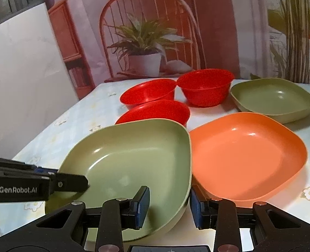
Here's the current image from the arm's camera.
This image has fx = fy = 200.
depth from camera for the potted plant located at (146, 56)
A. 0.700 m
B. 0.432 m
A

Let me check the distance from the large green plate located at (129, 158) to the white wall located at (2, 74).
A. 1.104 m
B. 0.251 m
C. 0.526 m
A

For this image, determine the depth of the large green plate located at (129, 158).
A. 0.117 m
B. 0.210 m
B

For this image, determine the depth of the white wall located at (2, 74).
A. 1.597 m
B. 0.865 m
B

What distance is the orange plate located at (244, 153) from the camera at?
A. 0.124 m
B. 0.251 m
B

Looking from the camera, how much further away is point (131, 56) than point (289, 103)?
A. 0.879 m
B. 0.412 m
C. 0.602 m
B

